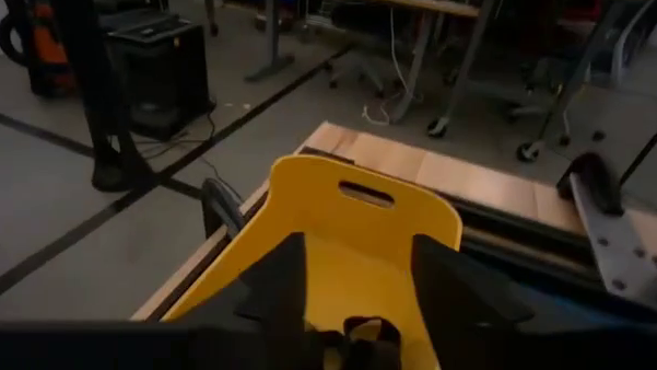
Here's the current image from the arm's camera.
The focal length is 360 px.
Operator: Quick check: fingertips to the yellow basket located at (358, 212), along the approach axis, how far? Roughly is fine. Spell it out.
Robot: Sixteen centimetres.
